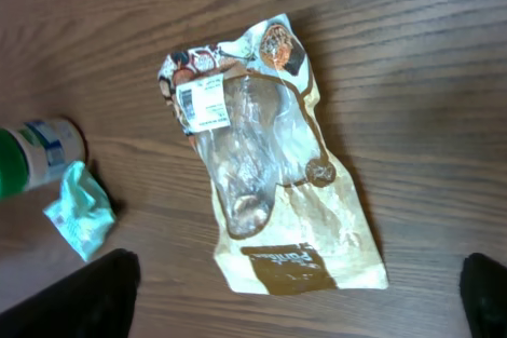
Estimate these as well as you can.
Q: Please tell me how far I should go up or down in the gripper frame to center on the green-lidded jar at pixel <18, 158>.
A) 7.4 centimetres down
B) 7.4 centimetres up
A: A
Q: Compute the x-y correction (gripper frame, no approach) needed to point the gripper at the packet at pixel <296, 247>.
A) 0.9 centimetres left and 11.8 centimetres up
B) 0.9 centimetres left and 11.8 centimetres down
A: B
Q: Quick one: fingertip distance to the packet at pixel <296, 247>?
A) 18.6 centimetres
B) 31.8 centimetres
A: A
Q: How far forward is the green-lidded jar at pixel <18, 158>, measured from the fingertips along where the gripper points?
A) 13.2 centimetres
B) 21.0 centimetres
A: B
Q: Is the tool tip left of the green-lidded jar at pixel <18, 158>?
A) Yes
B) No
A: B
